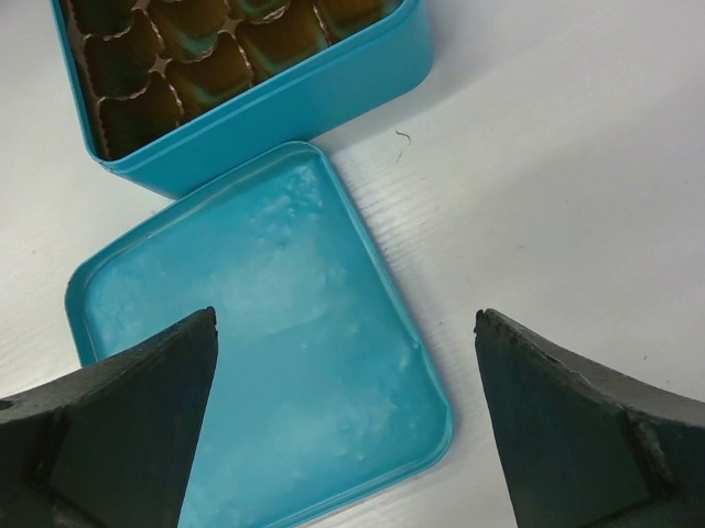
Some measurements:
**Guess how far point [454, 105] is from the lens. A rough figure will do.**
Approx. 25 cm.

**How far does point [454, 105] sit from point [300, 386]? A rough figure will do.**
Approx. 17 cm.

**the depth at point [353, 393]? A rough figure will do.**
Approx. 24 cm.

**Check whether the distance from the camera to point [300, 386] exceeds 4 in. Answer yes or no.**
Yes.

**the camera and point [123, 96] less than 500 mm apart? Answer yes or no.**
Yes.

